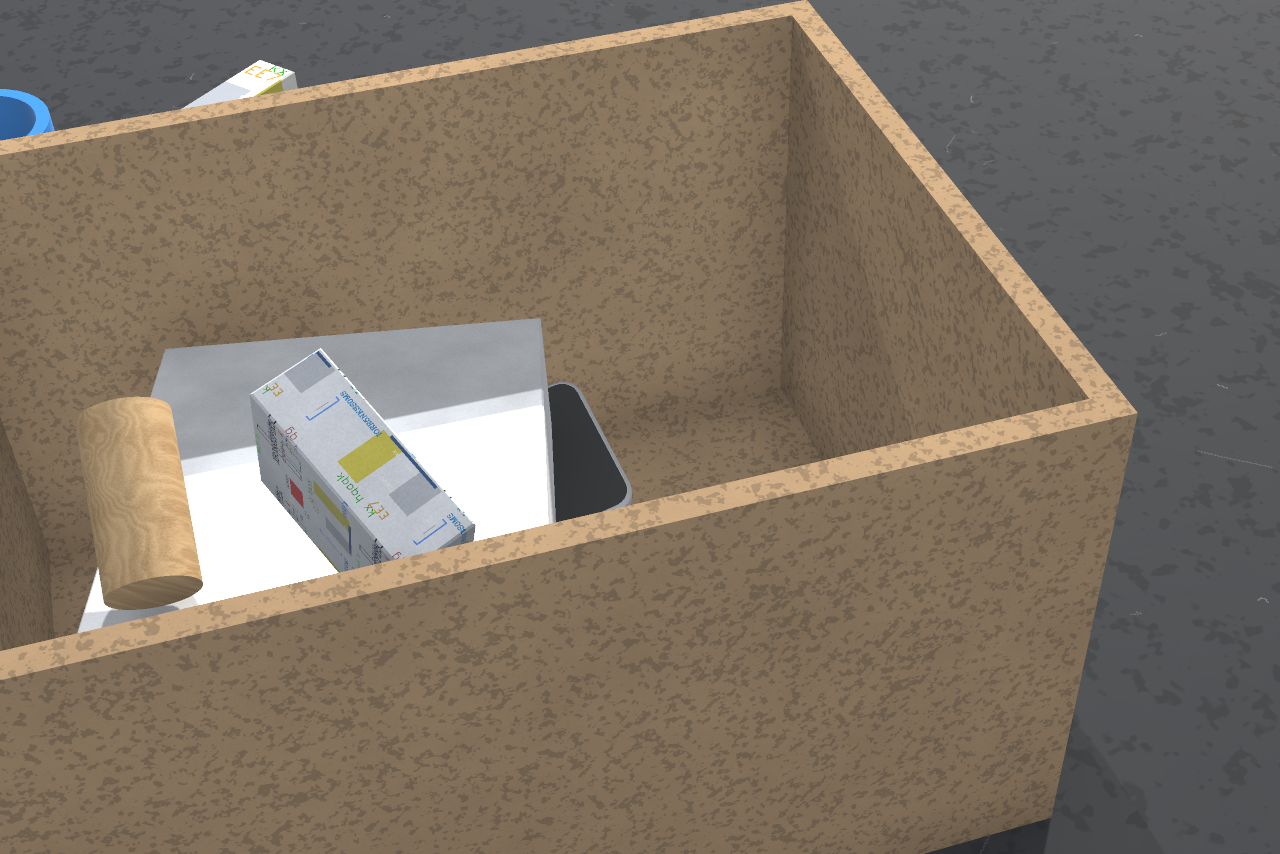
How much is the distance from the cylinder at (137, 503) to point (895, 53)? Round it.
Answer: 74 centimeters
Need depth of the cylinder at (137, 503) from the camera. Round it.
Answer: 59 centimeters
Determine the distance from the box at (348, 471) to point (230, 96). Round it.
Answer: 54 centimeters
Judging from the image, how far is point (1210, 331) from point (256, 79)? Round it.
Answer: 57 centimeters
